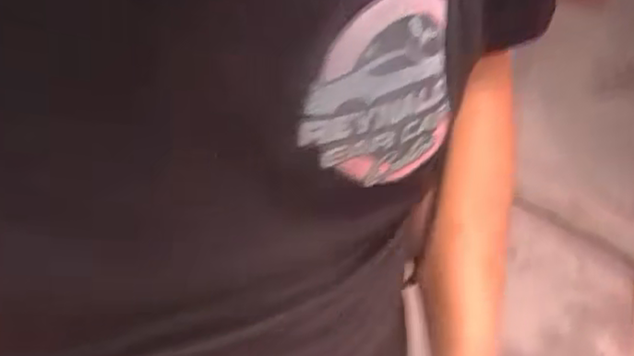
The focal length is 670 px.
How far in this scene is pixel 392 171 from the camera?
26.7cm

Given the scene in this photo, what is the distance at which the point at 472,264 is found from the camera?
40.6cm

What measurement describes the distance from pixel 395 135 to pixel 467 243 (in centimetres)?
17.6

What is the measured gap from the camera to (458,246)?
41.1 cm

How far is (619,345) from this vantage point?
152.8 cm

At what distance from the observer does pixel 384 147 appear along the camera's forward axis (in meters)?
0.258

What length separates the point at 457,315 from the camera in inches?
15.54

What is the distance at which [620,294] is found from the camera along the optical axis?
1.633 metres

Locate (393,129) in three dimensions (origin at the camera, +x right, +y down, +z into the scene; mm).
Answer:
(30, -18, 256)

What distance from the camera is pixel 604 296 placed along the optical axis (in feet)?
5.390

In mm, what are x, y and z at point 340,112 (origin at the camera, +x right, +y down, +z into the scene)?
(10, -22, 240)

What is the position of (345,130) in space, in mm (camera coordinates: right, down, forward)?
(12, -16, 244)

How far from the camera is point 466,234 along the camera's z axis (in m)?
0.415
